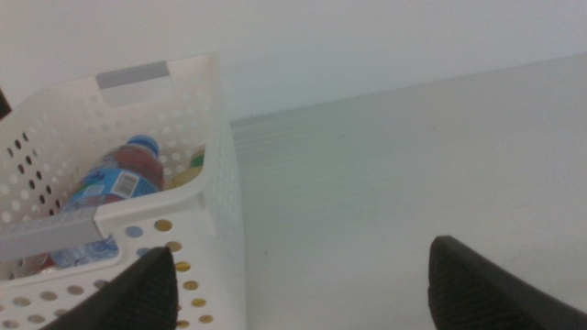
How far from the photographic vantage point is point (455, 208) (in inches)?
15.27

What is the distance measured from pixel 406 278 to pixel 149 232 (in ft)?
0.67

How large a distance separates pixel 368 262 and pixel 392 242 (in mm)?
32

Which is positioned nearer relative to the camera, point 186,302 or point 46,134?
point 186,302

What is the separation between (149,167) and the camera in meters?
0.36

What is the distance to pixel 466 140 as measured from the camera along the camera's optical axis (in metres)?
0.49

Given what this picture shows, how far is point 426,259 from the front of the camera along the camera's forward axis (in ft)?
1.10

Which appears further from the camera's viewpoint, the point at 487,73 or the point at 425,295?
the point at 487,73

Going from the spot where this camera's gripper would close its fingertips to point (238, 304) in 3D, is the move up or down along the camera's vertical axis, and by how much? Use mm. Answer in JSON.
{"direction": "down", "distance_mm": 64}

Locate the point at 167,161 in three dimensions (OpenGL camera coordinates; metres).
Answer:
(-0.143, 0.004, -0.474)

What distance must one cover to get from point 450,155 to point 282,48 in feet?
0.88

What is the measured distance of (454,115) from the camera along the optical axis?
55.4cm

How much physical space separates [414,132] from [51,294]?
0.44m

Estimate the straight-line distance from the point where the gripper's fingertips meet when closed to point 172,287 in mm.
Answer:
37

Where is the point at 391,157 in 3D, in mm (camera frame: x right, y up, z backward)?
(116, 10, -492)

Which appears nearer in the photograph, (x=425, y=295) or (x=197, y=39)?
(x=425, y=295)

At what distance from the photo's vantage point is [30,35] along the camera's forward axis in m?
0.54

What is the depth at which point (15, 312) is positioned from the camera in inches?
8.78

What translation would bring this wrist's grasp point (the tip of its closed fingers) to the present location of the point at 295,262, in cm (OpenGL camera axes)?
(-0.2, -5.4, -24.2)

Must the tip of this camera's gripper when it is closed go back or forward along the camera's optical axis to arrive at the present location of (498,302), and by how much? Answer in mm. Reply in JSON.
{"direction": "back", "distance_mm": 34}

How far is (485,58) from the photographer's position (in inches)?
23.74

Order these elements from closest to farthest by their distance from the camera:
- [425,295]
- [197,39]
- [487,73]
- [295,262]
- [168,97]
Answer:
[425,295]
[295,262]
[168,97]
[197,39]
[487,73]

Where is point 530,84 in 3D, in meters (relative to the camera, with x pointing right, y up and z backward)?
(0.335, 0.114, -0.589)

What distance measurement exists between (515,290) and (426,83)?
1.979 feet

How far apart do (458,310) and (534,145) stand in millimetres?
429

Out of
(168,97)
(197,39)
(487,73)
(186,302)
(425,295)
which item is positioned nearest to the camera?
(186,302)

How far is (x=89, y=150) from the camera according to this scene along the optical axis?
45.5 cm
